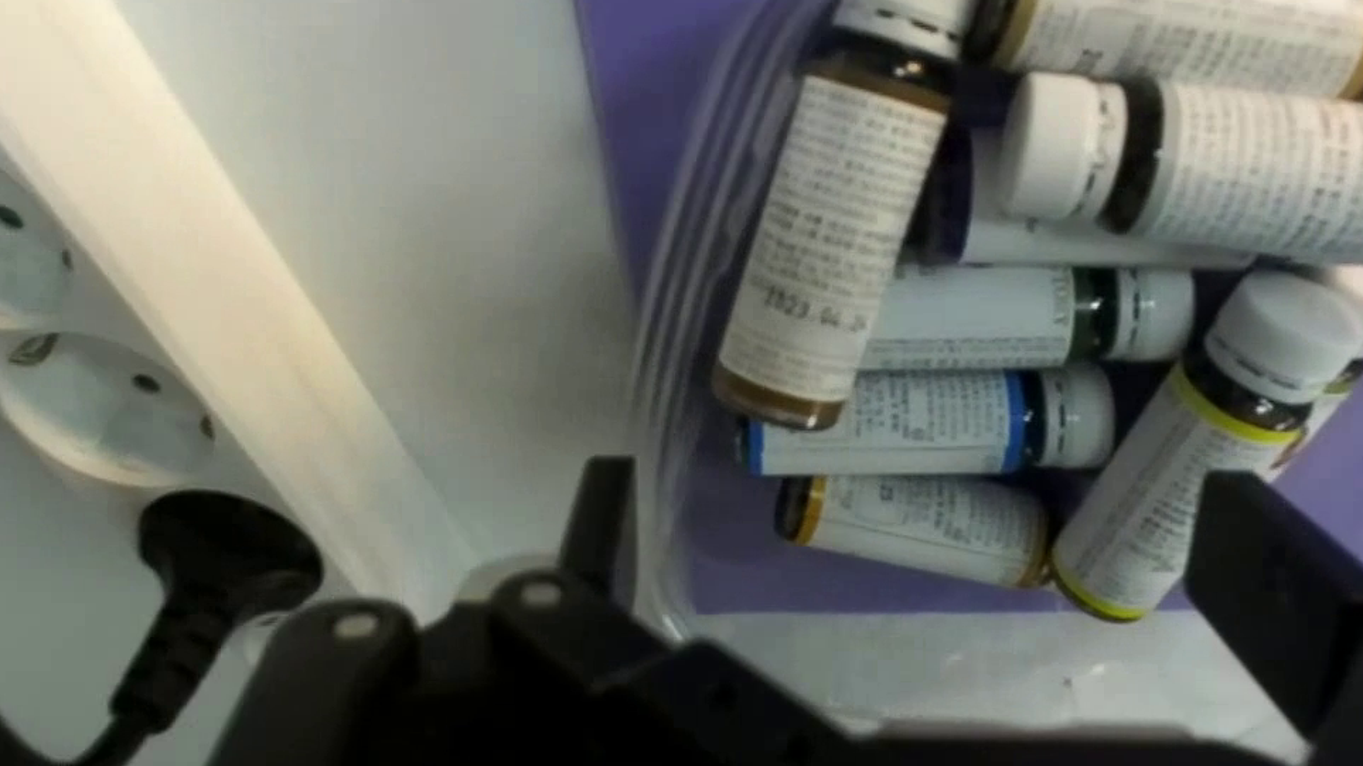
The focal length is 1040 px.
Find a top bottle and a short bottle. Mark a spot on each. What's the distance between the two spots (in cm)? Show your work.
Top bottle: at (1099, 13), depth ≈ 15.1 cm
Short bottle: at (872, 102), depth ≈ 15.4 cm
Gap across the image ≈ 3.4 cm
Depth gap = 15.4 - 15.1 = 0.3 cm
Straight-line distance = √(gap across the image² + depth gap²) = √(3.4² + 0.3²) = 3.4 cm
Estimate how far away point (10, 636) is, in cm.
32.1
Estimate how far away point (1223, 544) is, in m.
0.151
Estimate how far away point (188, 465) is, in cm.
21.0
